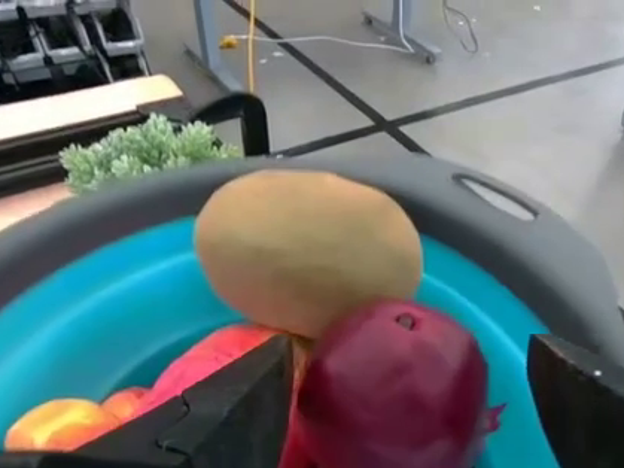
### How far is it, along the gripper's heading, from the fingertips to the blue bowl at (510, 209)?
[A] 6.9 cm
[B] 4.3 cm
A

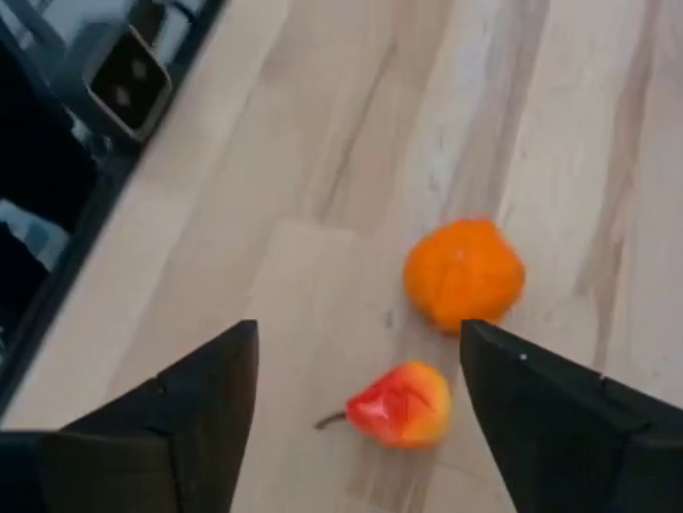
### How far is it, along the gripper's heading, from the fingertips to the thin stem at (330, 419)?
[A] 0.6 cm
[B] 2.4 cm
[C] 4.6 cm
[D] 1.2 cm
C

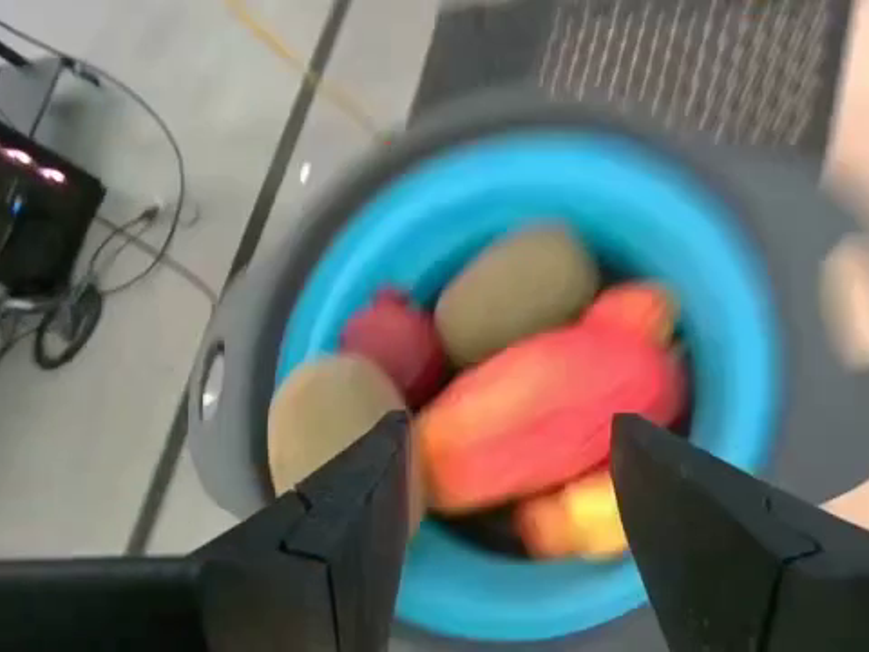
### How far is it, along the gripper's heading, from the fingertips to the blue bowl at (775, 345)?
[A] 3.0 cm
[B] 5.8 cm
B

